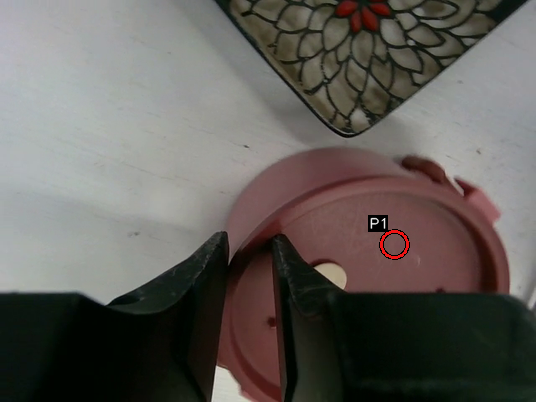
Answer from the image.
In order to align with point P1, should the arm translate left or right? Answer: right
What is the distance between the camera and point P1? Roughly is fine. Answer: 16 centimetres
